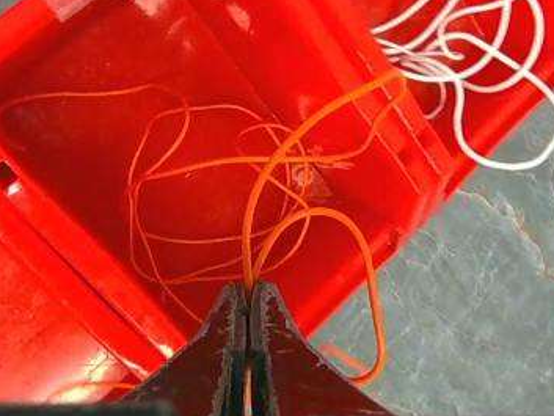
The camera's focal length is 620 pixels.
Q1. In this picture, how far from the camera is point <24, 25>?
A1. 17.6 cm

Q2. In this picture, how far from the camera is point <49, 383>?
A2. 26.7 cm

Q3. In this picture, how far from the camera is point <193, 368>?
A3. 9.3 cm

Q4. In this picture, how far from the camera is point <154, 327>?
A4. 20.2 cm

